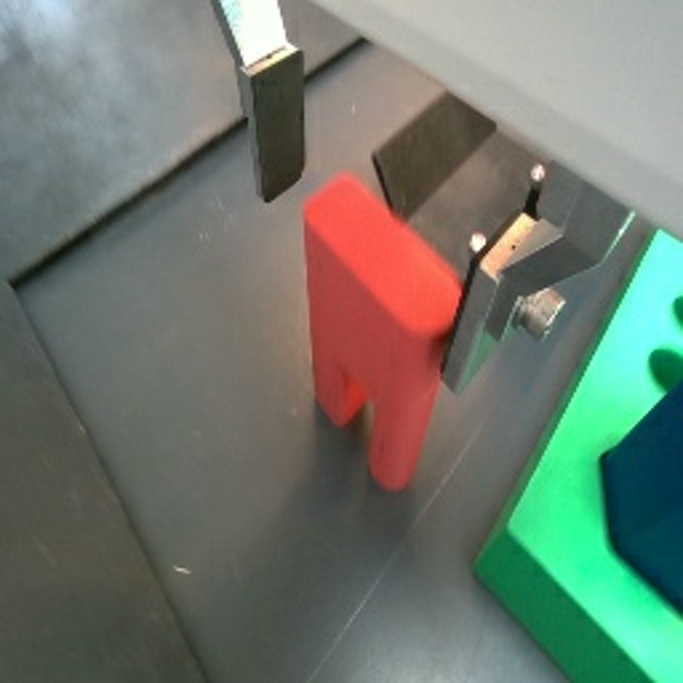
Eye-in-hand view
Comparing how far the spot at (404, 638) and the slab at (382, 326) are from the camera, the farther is the spot at (404, 638).
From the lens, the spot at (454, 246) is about 273 mm away.
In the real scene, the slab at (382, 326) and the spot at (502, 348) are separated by 135 mm, point to point.
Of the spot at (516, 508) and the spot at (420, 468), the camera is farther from the spot at (420, 468).
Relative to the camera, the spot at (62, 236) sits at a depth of 272 mm.
